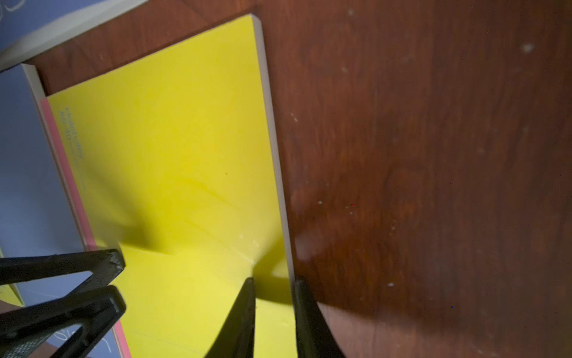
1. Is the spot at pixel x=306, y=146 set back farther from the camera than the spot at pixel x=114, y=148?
no
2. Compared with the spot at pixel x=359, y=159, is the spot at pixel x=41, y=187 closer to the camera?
no
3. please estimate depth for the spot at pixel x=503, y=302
approx. 0.070 meters
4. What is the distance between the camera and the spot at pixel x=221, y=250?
approx. 0.101 meters
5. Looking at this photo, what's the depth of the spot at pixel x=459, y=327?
approx. 0.076 meters
